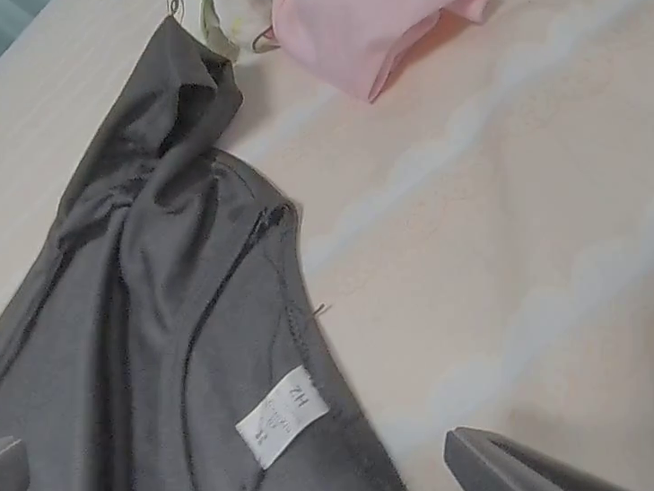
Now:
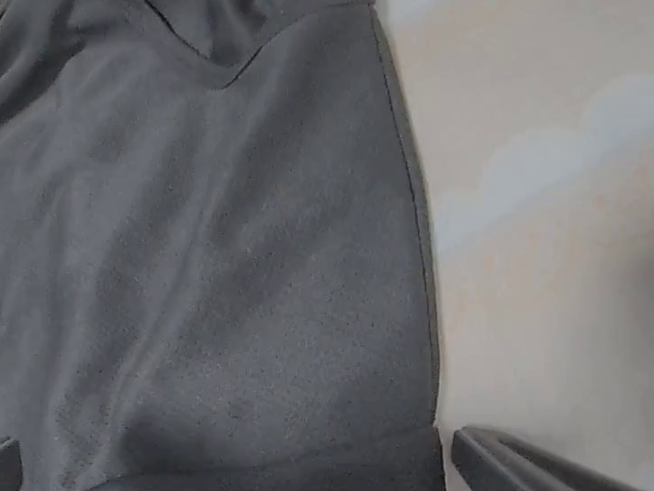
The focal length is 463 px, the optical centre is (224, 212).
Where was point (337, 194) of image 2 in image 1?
out of view
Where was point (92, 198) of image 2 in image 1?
out of view
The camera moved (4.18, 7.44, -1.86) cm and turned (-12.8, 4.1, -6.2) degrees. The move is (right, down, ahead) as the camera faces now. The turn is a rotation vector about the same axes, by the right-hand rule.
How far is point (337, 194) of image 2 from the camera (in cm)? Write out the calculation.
In image 1: out of view, so can't triangulate
Estimated depth: about 11.8 cm
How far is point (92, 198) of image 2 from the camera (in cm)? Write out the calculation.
In image 1: out of view, so can't triangulate
Estimated depth: about 17.9 cm
